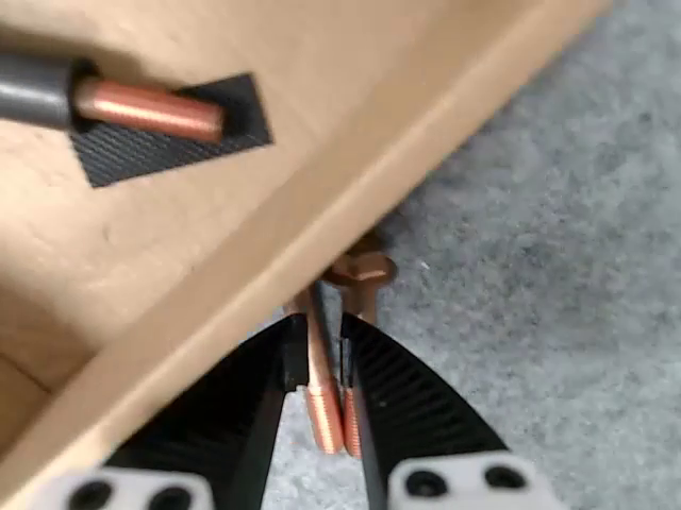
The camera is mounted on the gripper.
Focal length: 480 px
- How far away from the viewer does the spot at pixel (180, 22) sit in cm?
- About 11.3 centimetres
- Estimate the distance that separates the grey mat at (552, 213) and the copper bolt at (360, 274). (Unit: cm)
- About 5.1 centimetres
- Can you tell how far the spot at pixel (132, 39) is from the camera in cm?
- About 11.5 centimetres
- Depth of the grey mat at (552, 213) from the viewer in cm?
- About 12.4 centimetres
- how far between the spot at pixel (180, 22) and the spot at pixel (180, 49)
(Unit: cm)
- About 0.6 centimetres
